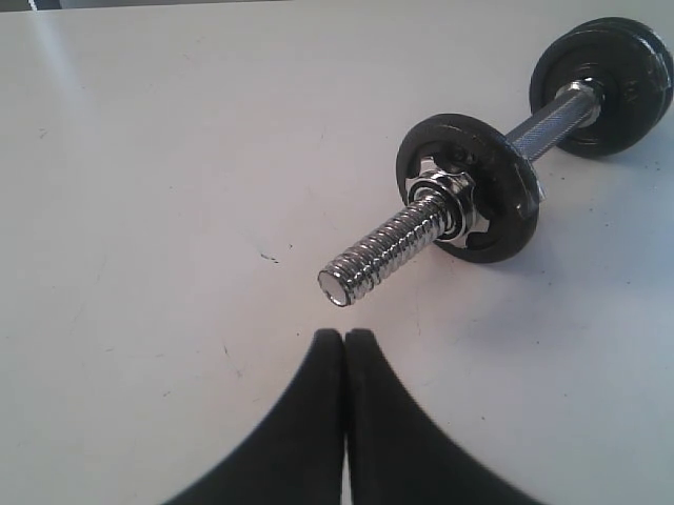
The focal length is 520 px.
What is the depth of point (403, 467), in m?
0.066
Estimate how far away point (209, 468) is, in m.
0.229
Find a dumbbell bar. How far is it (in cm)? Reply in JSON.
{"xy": [600, 89], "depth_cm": 35.7}
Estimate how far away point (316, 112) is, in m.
0.454
